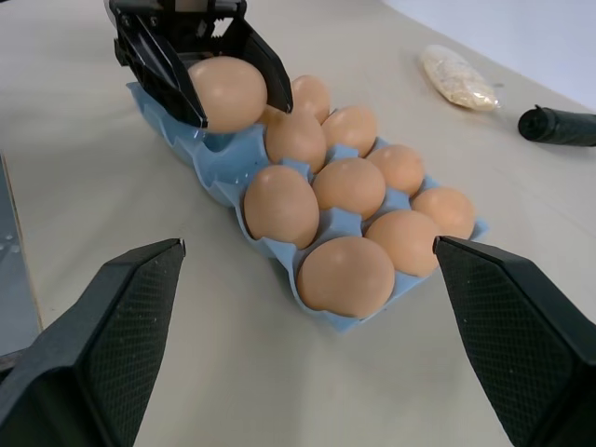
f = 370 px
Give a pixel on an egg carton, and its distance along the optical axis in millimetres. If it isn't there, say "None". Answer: <289, 263>, 189 millimeters
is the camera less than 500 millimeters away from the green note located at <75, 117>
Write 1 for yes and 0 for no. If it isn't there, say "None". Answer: None
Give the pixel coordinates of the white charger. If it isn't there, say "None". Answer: None
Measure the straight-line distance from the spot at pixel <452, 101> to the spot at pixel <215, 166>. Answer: Around 382 millimeters.
